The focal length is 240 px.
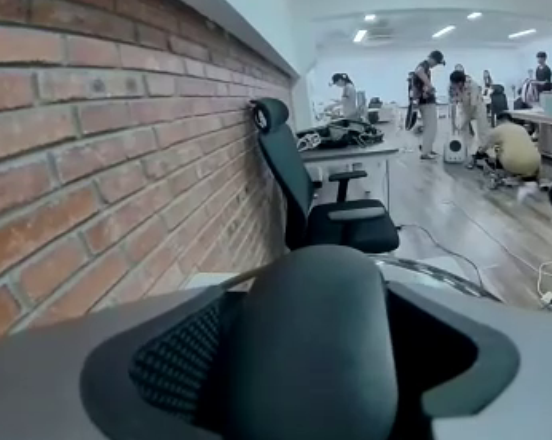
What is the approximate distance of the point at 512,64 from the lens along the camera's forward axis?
2.79 metres

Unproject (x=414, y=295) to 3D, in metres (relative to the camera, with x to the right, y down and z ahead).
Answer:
(0.047, 0.028, 0.076)

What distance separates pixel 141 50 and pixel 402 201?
99.39 inches

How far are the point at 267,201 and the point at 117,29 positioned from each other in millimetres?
1011

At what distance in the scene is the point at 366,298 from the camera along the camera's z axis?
82mm

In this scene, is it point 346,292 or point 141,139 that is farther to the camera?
point 141,139

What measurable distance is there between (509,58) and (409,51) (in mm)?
2241

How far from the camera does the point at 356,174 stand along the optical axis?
1.39 m

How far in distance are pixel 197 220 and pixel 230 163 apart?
0.30 meters

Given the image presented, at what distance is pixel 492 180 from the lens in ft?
6.96

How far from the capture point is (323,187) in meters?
2.92

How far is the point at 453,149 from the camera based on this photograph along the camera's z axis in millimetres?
2854

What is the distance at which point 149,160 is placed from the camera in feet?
1.53

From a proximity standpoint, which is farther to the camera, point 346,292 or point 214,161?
point 214,161

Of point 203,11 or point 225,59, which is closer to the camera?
point 203,11

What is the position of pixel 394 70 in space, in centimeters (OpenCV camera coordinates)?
(266.1, -331.2, 430.0)

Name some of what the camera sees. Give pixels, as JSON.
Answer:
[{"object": "handle", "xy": [310, 383]}]

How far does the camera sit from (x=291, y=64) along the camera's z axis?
5.514ft
